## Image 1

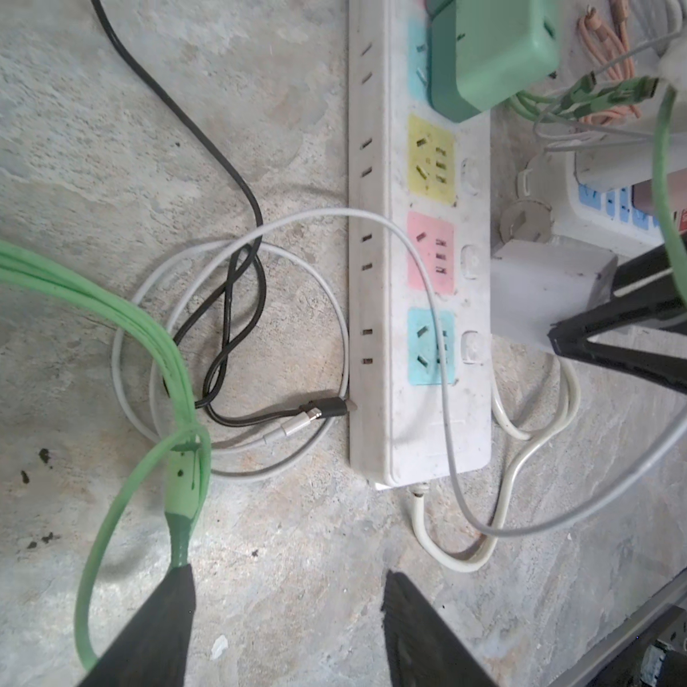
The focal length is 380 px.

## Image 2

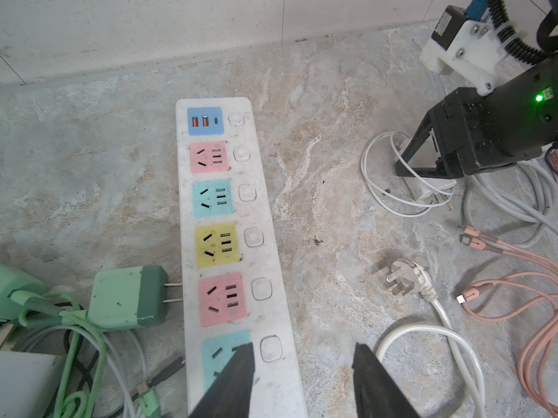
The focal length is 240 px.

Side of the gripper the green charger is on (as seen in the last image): left
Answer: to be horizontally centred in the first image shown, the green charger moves left.
